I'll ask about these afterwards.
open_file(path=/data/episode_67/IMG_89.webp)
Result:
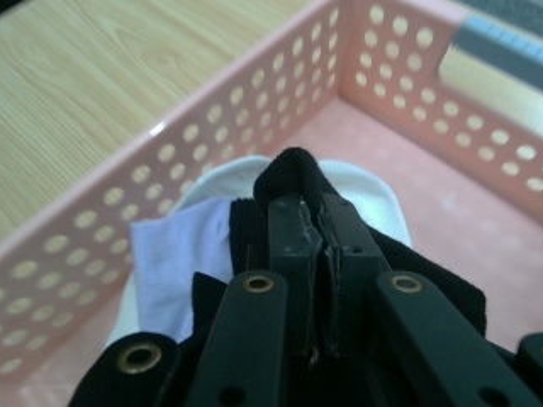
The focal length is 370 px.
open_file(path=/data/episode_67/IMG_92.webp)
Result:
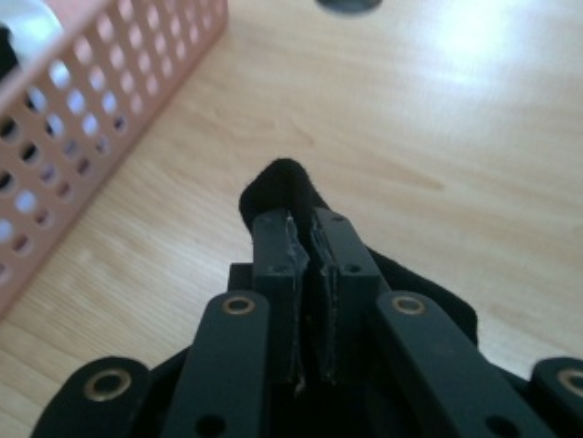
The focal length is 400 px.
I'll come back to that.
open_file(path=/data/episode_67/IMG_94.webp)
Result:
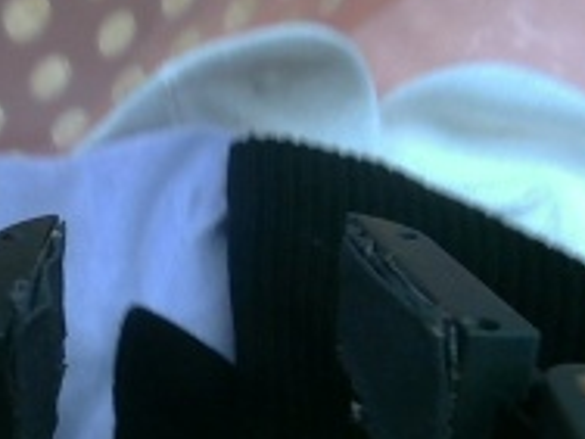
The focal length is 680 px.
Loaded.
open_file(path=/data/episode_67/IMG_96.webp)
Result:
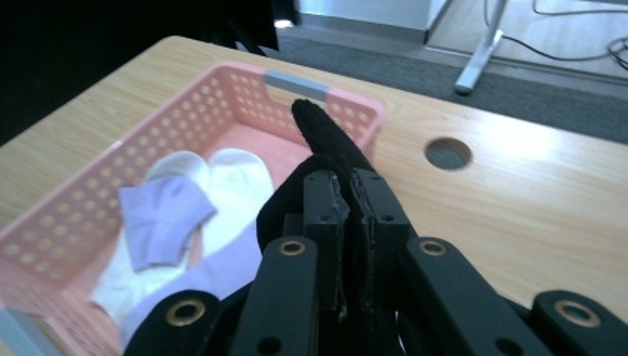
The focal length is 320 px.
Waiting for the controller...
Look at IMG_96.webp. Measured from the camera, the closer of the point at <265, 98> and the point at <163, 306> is the point at <163, 306>.
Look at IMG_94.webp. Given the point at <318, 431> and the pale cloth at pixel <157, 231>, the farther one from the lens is the pale cloth at pixel <157, 231>.
